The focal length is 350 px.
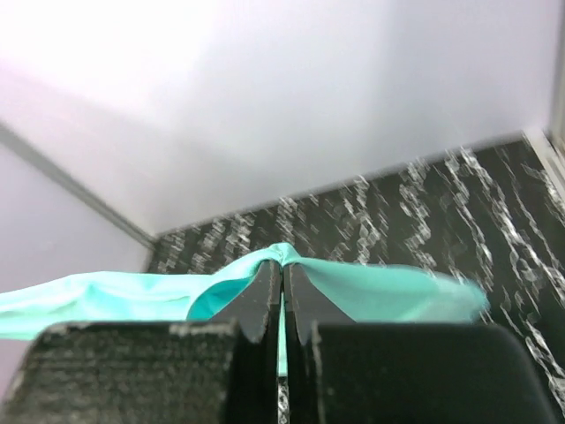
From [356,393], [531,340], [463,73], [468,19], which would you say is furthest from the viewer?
[463,73]

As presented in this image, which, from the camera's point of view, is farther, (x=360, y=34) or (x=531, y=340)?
(x=360, y=34)

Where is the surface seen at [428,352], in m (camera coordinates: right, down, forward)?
(0.014, 0.013, 0.033)

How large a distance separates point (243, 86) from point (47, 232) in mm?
656

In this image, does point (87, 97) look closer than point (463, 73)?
No

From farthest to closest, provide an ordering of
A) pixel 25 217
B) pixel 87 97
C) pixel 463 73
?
pixel 25 217 → pixel 87 97 → pixel 463 73

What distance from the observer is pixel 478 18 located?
23.19 inches

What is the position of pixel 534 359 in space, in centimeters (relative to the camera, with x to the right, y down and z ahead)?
(37.9, 22.0, 52.1)

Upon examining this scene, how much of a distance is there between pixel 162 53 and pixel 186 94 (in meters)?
0.095

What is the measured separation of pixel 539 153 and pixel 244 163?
67.0 centimetres

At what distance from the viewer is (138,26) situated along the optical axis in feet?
2.101

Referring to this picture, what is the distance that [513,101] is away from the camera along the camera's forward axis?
2.312 feet

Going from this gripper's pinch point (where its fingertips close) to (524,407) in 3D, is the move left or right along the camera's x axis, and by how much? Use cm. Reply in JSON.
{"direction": "right", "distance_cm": 2.2}

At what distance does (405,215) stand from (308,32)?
43.8 centimetres

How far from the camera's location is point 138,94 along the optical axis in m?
0.754

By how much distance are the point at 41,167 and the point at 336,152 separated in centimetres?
78.3

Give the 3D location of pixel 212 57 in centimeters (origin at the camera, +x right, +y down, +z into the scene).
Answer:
(-14.6, -31.2, 67.9)

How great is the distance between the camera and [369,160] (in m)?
0.862

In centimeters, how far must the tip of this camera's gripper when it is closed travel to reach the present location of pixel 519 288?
60.7

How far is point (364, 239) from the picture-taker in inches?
31.50

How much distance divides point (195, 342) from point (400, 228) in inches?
30.97

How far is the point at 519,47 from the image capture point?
24.39 inches

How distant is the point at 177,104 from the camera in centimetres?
76.8

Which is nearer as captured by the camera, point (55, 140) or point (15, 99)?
point (15, 99)

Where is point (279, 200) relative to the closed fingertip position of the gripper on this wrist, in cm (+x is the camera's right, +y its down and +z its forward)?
(-1.8, -6.2, 85.9)

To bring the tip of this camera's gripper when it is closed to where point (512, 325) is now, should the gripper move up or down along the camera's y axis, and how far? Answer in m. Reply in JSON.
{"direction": "down", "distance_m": 0.161}

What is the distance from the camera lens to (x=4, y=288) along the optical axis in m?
0.797
